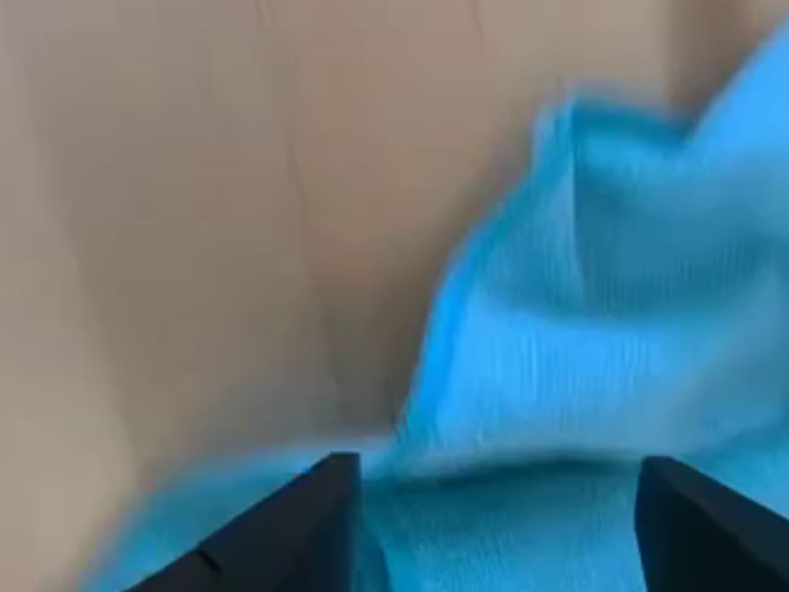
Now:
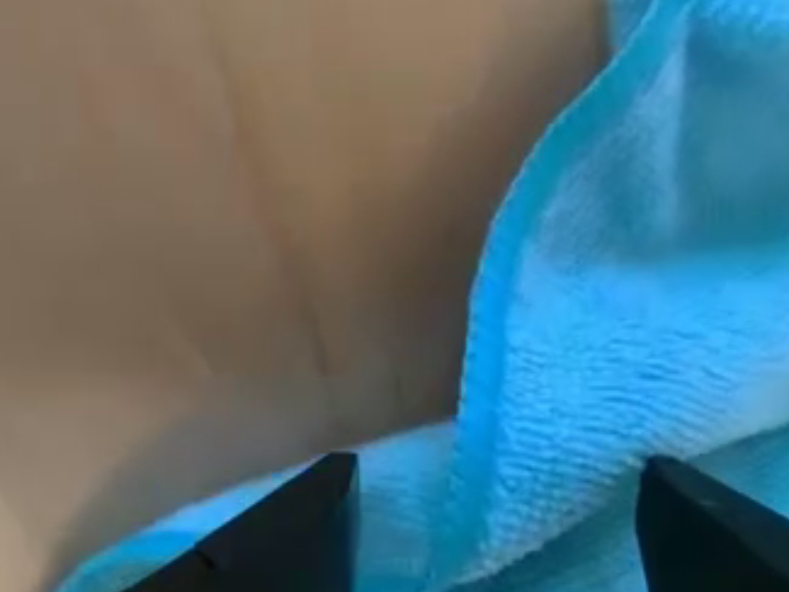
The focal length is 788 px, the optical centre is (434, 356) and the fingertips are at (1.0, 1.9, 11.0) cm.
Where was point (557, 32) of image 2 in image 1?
[503, 164]
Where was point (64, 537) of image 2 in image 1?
[150, 462]
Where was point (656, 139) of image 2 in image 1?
[559, 235]
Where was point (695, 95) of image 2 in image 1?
[581, 212]
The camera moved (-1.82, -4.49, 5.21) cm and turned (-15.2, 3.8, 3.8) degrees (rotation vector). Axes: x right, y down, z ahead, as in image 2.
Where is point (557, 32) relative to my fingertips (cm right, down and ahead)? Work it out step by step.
Same point in image 1: (503, 164)
Lens distortion: small
With the camera's turn undone = (503, 164) rotated by (15.2, -3.8, -3.8) degrees = (433, -81)
Disparity in x = 433 − 557 = -124 px
Pixels from centre = 433 − 434 = -1 px
Depth = (focal length × move right − pixels from centre × move ahead) ÷ disparity = (788 × (-1.82) − (-1) × 5.21) ÷ (-124) = (-1434.16 − (-5.21)) ÷ (-124) = -1428.95 ÷ (-124) = 11.5 cm
Right of the camera = (x − centre x) × depth ÷ focal length = (557 − 434) × 11.5 ÷ 788 = 1.8 cm
Down from the camera = (y − centre y) × depth ÷ focal length = (32 − 356) × 11.5 ÷ 788 = -4.7 cm
From the fingertips = (right, down, depth) − fingertips = (1.8, -4.7, 11.5) − (1.0, 1.9, 11.0) = (0.8, -6.6, 0.5) cm
Between the fingers? no
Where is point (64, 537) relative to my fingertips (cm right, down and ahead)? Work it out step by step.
Same point in image 1: (150, 462)
Lens distortion: small
With the camera's turn undone = (150, 462) rotated by (15.2, -3.8, -3.8) degrees = (91, 273)
Disparity in y = 273 − 537 = -264 px
Pixels from centre = 273 − 356 = -83 px
Depth = (focal length × move down − pixels from centre × move ahead) ÷ disparity = (788 × (-4.49) − (-83) × 5.21) ÷ (-264) = (-3538.12 − (-432.43)) ÷ (-264) = -3105.69 ÷ (-264) = 11.8 cm
Right of the camera = (x − centre x) × depth ÷ focal length = (64 − 434) × 11.8 ÷ 788 = -5.5 cm
Down from the camera = (y − centre y) × depth ÷ focal length = (537 − 356) × 11.8 ÷ 788 = 2.7 cm
From the fingertips = (right, down, depth) − fingertips = (-5.5, 2.7, 11.8) − (1.0, 1.9, 11.0) = (-6.5, 0.8, 0.8) cm
Between the fingers? no
